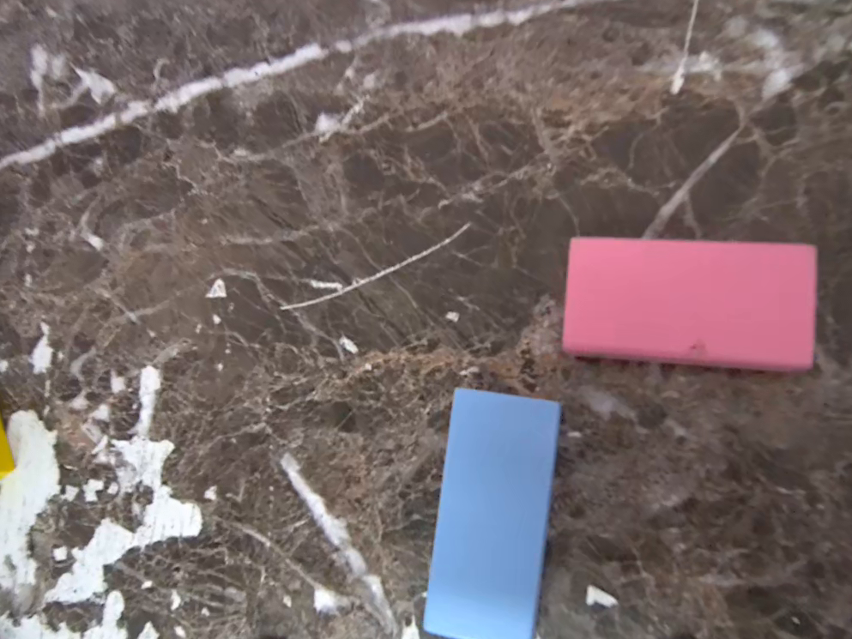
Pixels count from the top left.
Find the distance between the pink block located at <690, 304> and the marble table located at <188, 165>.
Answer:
about 172 mm
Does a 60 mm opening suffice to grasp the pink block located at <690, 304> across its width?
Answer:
yes
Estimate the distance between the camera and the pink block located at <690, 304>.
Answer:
about 147 mm
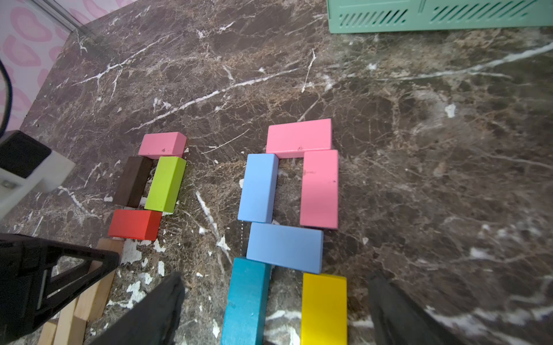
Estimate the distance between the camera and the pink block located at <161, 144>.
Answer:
about 243 mm
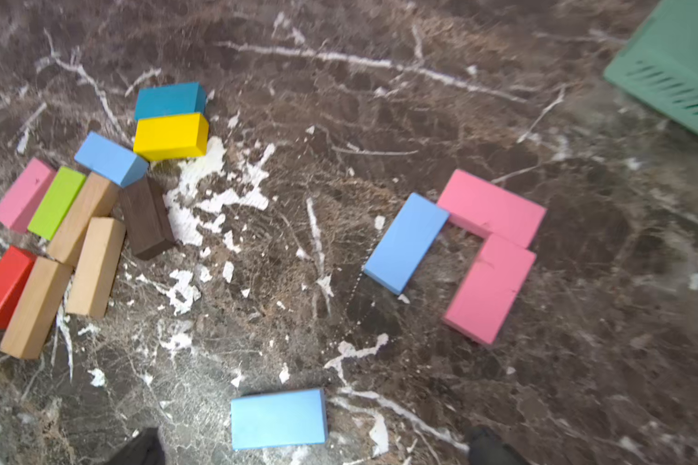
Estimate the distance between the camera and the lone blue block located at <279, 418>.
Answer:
about 197 mm
